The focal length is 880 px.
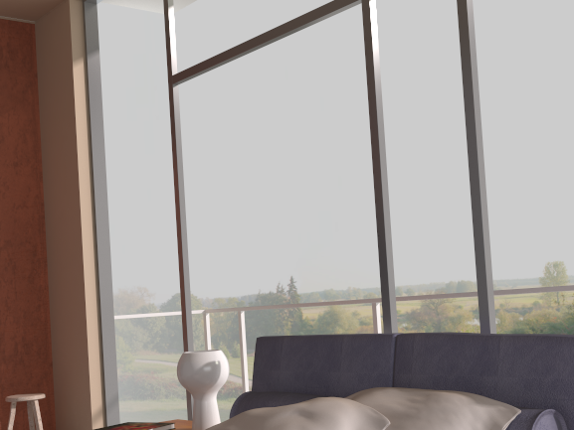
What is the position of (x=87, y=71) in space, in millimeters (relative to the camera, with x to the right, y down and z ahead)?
(-1286, -929, 5912)

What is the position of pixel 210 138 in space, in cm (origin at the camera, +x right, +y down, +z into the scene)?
(-195, -195, 2304)

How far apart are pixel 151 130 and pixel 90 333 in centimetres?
1781

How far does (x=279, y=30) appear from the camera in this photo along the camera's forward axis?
432 centimetres

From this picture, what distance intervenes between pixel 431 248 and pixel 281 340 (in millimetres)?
19327

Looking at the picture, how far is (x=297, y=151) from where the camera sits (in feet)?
75.1

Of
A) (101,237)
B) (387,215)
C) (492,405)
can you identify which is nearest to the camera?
(492,405)

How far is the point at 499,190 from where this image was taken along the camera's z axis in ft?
73.9

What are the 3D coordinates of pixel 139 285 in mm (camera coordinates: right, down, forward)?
(-3724, 1806, 22768)

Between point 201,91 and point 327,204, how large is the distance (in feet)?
14.3

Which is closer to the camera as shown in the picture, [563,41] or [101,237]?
[101,237]

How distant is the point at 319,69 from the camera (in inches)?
908

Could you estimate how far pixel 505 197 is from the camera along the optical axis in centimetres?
2250

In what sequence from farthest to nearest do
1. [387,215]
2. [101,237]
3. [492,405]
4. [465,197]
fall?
[465,197], [101,237], [387,215], [492,405]

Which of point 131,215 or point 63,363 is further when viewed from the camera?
point 131,215

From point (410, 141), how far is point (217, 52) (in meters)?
5.48

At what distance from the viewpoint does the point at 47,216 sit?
20.4 ft

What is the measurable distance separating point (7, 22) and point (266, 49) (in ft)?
56.6

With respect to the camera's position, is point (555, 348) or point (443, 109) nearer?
point (555, 348)

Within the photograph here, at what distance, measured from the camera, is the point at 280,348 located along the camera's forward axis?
3.51 metres

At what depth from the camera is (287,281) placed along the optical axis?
22.6m

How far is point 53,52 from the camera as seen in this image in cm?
612

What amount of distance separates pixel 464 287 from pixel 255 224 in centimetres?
560
